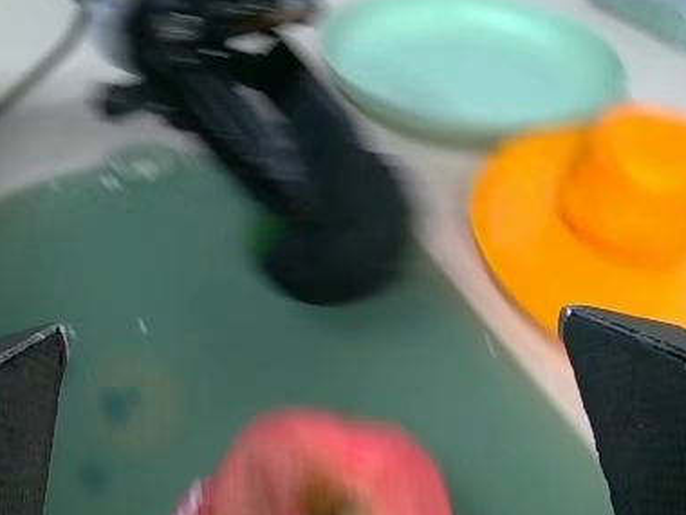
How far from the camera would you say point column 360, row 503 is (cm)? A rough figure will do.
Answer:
17 cm
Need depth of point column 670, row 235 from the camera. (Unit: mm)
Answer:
353 mm
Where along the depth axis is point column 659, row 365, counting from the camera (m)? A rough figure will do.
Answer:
0.08 m
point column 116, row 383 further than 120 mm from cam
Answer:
yes
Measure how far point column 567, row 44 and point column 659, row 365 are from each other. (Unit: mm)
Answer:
486 mm
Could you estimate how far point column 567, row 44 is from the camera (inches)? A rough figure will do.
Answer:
21 in
